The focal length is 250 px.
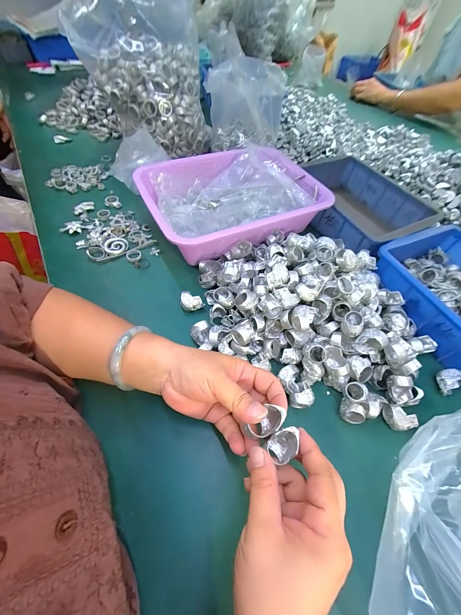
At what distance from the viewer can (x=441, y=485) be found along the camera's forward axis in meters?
0.234

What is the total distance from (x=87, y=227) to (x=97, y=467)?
1.285ft

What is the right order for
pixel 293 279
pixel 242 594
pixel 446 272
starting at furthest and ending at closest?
1. pixel 446 272
2. pixel 293 279
3. pixel 242 594

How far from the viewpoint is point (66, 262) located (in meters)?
0.401

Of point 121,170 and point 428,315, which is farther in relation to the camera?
point 121,170

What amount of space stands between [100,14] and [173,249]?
455mm

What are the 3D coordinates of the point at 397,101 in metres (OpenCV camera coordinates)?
(0.581, -0.717, 0.861)

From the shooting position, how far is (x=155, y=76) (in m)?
0.442

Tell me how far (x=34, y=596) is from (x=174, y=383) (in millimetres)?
141

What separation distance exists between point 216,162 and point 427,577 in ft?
2.010

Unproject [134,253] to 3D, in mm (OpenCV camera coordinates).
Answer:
(-162, -92, 418)

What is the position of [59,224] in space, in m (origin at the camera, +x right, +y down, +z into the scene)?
(-0.300, -0.144, 0.434)

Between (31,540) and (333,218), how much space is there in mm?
528

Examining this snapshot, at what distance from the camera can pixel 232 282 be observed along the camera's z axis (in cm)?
34.8

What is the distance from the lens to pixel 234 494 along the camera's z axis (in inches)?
9.65

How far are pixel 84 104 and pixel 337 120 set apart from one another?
736 millimetres

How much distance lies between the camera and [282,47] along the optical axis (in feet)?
3.717

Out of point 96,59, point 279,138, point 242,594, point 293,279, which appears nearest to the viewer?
point 242,594

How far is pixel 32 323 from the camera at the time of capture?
24.6 cm

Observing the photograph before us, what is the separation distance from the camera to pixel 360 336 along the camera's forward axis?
0.958 ft

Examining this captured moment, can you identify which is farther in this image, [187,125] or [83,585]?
[187,125]

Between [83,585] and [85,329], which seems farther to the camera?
[85,329]

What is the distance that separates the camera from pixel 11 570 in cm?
13.5
